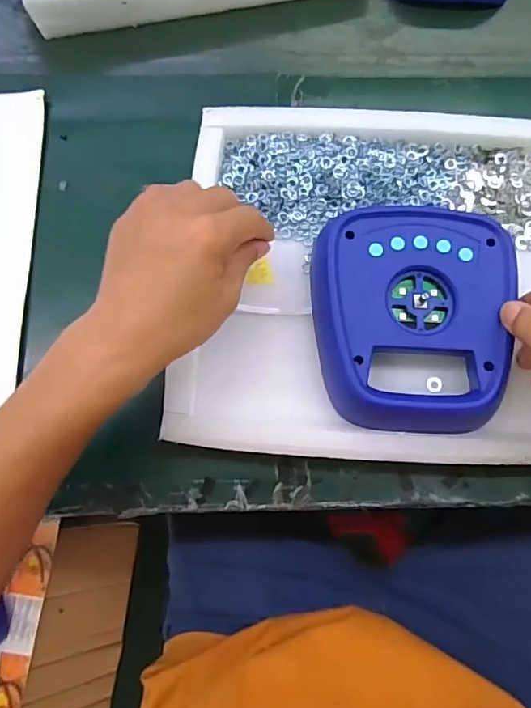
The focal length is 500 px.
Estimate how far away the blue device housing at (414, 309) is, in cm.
39.1
